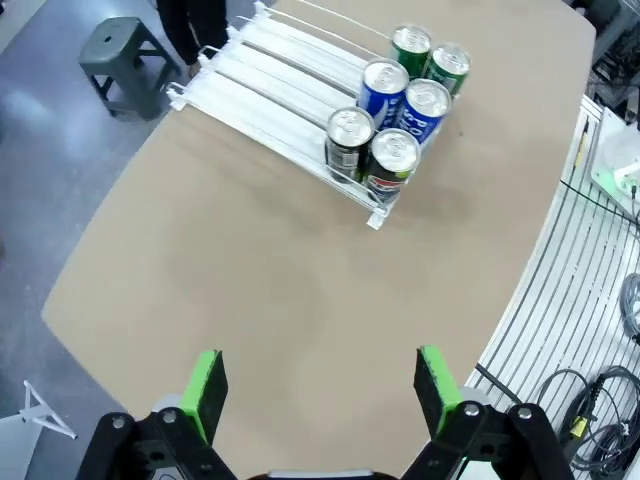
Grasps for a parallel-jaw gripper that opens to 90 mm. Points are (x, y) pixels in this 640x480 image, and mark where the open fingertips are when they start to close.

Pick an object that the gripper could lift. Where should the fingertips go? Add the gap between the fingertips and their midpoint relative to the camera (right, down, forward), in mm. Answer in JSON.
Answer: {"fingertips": [[314, 142], [379, 128]], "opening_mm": 80, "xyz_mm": [29, -125, 408]}

